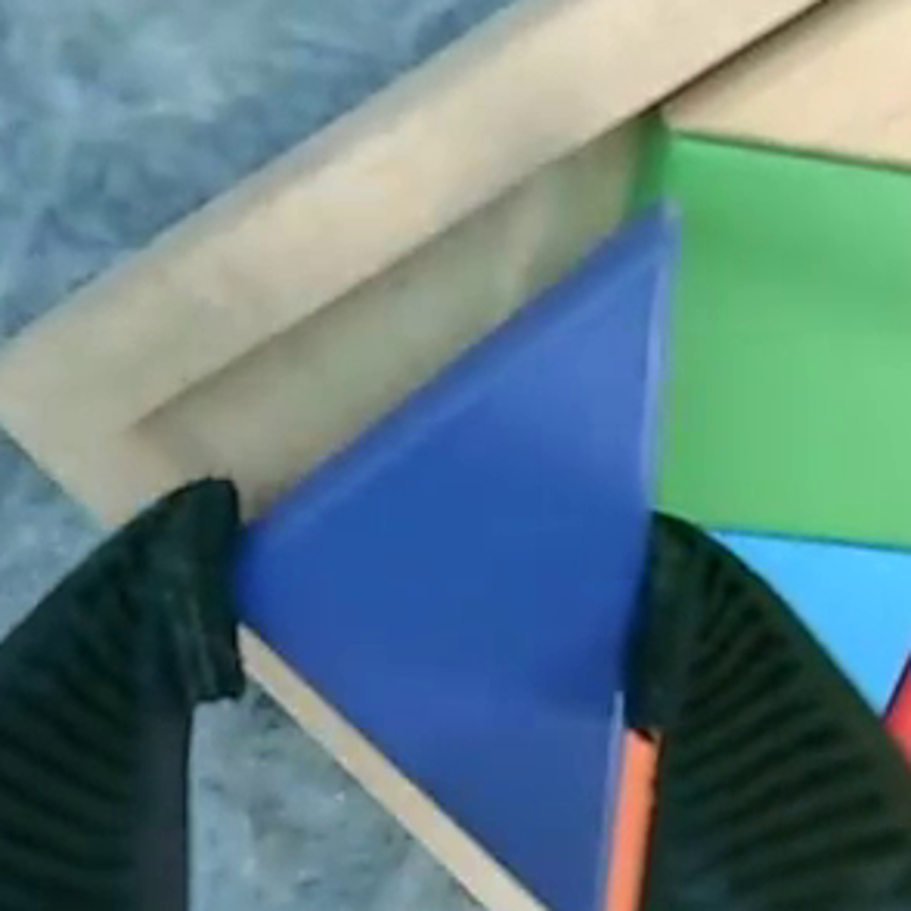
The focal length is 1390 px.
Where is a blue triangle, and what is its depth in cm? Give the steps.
Location: (444, 577)
Endpoints: (251, 531), (639, 576)
Span in the image = sqrt((639 - 251)**2 + (576 - 531)**2) = 391 px
Real span ~ 3.1 cm
Distance = focal length * real span / span in the image = 1390 * 3.1 / 391 = 11.0 cm
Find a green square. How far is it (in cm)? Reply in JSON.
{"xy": [862, 305], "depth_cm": 11.3}
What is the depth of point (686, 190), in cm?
10.8
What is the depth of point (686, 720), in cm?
9.7
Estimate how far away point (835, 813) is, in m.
0.087
